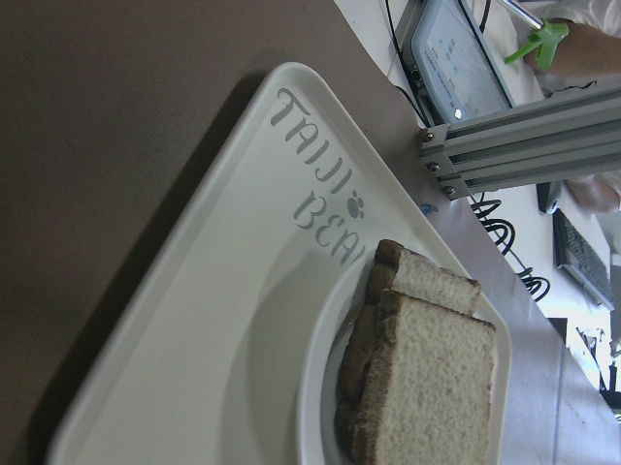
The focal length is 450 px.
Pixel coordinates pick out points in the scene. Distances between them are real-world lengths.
distance the spot at pixel <74, 414> and the spot at pixel <8, 441>
A rough figure will do. Don't use digits.
Twenty-one millimetres

Quick one: depth of the spot at pixel <147, 321>? A rough figure will do. Don't use digits.
One hundred ninety-five millimetres

Let me check the distance from the spot at pixel <416, 229> to the spot at pixel <147, 321>. A rough figure will do. Don't use digits.
Two hundred thirty-nine millimetres

distance from camera to the spot at pixel <8, 441>? A rough figure will do. Don't use digits.
One hundred fifty-five millimetres

Distance of the spot at pixel <125, 373> from the lens? A rough figure will do. Don't use digits.
One hundred eighty-seven millimetres

Which is nearest the camera out of the spot at pixel <74, 414> and the spot at pixel <196, 142>?
The spot at pixel <74, 414>

